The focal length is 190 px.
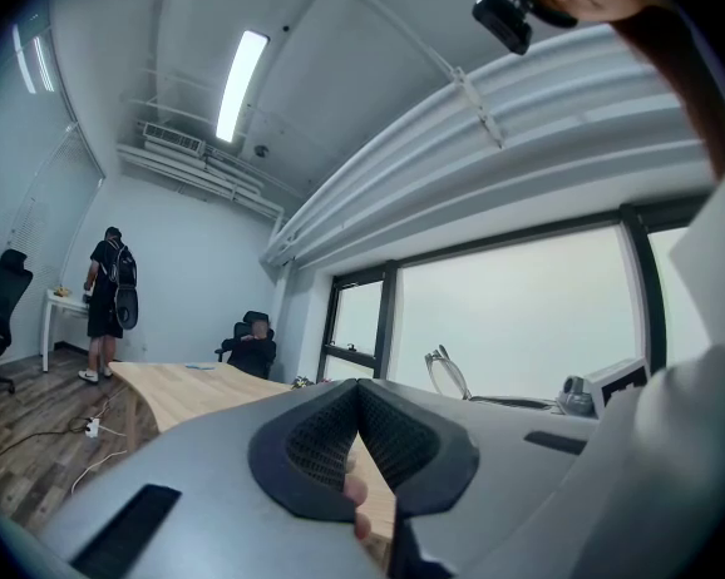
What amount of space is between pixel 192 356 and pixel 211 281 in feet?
3.516

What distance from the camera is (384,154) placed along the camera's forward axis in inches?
34.02

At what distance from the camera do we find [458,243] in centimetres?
128.2

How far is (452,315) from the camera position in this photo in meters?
1.266

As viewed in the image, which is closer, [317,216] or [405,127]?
[405,127]

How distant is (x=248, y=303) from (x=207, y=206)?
1630mm

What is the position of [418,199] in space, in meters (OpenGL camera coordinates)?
(0.389, 0.619, -1.220)

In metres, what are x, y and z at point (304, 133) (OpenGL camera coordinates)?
(-0.682, 1.904, -1.853)

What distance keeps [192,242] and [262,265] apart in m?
1.094

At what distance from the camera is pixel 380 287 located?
1768 mm

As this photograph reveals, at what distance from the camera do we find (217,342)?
2165mm

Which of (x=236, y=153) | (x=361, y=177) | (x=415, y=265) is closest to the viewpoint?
(x=361, y=177)

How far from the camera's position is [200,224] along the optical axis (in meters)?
2.110

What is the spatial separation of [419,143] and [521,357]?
133.8 centimetres

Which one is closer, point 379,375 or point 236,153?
point 379,375

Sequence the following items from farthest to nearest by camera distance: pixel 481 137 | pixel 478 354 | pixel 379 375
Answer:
1. pixel 379 375
2. pixel 478 354
3. pixel 481 137

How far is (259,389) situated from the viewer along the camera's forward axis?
0.835 m

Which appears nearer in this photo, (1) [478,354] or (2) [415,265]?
(1) [478,354]

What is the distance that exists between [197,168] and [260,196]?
97.6cm

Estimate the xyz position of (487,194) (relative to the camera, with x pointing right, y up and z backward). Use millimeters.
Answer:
(702, 528, -900)

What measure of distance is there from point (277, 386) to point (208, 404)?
17.58 inches

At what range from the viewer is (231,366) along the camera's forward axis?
108.0 cm

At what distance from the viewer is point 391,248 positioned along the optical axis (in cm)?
145.4
